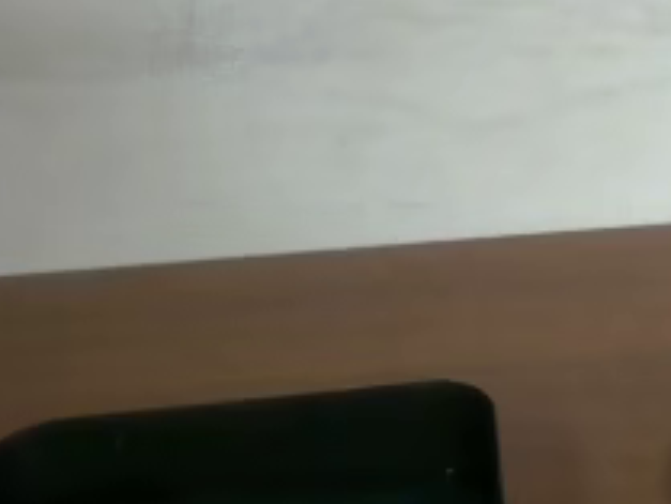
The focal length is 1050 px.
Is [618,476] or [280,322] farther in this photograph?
[280,322]

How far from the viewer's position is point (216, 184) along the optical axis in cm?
64.1

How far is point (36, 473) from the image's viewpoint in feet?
1.396

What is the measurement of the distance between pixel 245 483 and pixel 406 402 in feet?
0.249

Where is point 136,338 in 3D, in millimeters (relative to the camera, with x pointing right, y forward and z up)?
(-100, 576, -47)

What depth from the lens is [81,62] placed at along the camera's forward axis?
24.60 inches

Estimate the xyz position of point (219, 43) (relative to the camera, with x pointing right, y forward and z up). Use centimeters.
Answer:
(-5.8, 60.9, 11.2)

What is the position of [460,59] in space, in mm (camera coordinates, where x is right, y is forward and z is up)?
(71, 591, 106)

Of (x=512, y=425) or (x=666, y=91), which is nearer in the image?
(x=512, y=425)

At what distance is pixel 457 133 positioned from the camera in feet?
1.994

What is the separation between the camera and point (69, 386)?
0.538 meters

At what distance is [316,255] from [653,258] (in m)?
0.200

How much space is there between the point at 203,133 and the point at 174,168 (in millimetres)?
28

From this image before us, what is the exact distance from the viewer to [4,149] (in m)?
0.651

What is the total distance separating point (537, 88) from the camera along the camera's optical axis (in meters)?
0.591

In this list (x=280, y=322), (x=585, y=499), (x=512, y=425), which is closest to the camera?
(x=585, y=499)

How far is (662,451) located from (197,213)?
1.111 feet

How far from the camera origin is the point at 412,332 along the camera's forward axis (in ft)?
1.752

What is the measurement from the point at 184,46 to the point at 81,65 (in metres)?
0.058

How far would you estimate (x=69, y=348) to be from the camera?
57.6 centimetres

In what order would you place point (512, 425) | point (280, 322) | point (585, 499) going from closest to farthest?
point (585, 499), point (512, 425), point (280, 322)

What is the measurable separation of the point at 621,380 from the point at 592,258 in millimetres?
133
